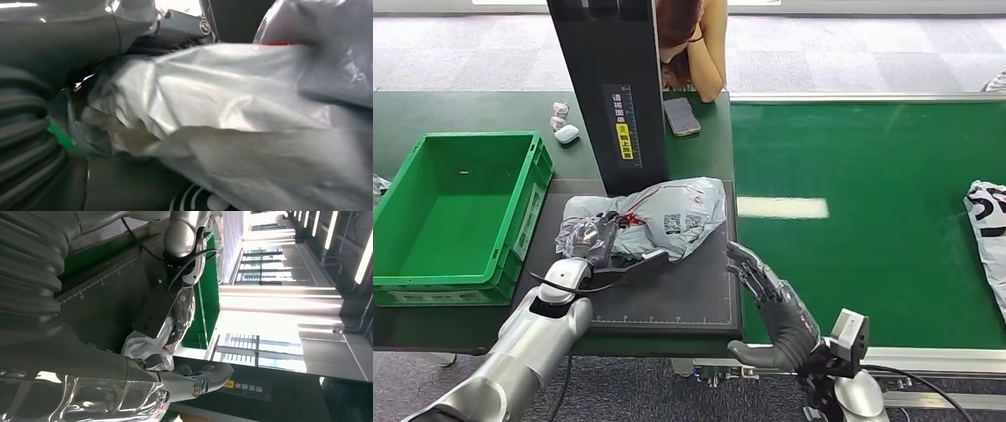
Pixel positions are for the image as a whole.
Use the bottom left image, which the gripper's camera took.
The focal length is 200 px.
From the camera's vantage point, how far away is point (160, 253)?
52.1 centimetres

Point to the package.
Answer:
(176, 320)
